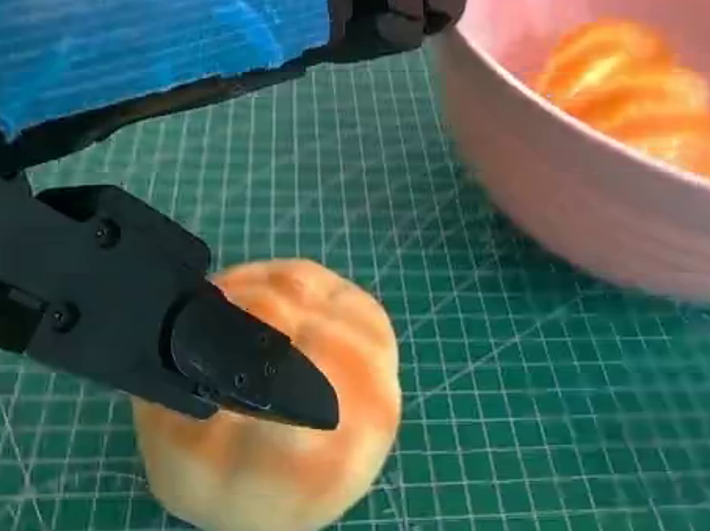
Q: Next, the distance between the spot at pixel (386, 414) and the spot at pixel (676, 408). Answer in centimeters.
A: 11.5 cm
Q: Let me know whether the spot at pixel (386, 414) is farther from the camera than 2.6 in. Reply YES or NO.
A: YES
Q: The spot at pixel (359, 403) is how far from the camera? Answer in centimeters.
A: 15.3 cm
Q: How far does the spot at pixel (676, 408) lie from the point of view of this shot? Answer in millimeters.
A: 212 mm
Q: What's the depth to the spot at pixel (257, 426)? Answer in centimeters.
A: 14.3 cm
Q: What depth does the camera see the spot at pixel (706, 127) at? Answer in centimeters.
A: 19.8 cm
